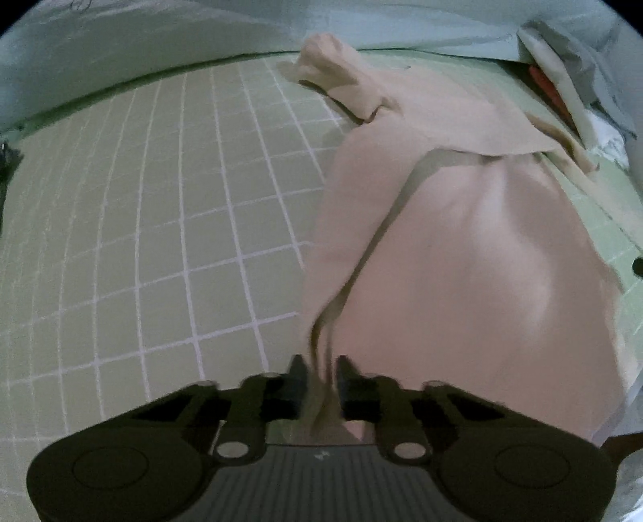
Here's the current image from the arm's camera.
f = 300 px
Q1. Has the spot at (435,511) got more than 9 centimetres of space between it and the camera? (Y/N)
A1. N

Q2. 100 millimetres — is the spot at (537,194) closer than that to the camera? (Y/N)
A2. N

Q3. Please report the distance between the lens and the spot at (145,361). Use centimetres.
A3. 15.6 centimetres

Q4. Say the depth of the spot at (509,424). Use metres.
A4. 0.064 metres

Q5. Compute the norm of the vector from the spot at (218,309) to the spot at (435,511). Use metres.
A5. 0.161 metres

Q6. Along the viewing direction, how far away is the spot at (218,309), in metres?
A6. 0.174 metres

